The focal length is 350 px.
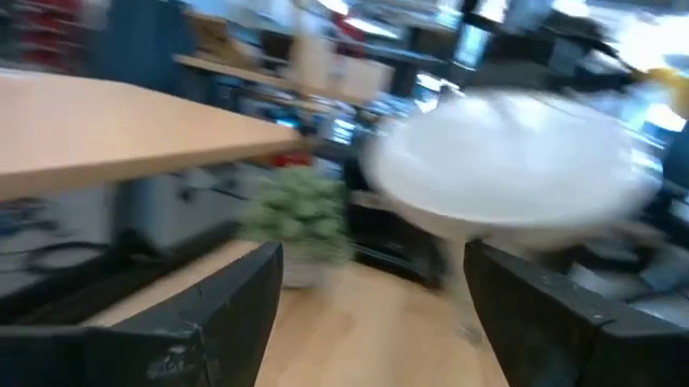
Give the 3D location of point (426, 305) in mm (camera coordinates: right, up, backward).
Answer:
(111, -152, -485)

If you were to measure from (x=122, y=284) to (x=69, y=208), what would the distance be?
2.132 m

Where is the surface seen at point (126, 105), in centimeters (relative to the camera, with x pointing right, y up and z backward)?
(-49.9, 20.6, -78.1)

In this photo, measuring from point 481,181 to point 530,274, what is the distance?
0.057 metres

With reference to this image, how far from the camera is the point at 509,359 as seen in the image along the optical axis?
84 mm

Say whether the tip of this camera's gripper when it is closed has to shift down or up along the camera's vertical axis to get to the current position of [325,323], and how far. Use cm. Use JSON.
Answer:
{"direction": "down", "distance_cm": 12.6}

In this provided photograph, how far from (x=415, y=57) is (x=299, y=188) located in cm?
359.5

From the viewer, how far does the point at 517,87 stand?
0.241 metres

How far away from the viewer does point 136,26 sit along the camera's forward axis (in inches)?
74.49

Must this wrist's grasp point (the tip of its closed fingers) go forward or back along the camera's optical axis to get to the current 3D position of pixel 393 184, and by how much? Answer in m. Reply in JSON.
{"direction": "forward", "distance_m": 0.030}

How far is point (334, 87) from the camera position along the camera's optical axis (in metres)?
2.011

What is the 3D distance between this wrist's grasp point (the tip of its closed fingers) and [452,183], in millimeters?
45

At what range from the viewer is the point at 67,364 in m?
0.035

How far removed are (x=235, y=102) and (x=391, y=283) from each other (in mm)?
2784

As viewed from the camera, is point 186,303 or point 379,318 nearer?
point 186,303

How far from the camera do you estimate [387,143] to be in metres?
0.154

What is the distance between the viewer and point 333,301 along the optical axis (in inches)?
17.54

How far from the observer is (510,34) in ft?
0.813

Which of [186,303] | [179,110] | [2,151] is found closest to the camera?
[186,303]

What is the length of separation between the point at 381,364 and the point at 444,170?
0.933 feet

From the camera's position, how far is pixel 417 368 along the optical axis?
1.195 ft

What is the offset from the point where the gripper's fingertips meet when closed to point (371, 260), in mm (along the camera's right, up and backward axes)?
(30, -84, -452)

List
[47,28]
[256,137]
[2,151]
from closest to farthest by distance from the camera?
[2,151], [256,137], [47,28]

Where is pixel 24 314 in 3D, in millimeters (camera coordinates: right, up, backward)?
(-282, -103, -301)

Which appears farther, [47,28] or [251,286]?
[47,28]

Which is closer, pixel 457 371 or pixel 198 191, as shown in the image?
pixel 457 371

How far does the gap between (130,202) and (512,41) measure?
3.021 feet
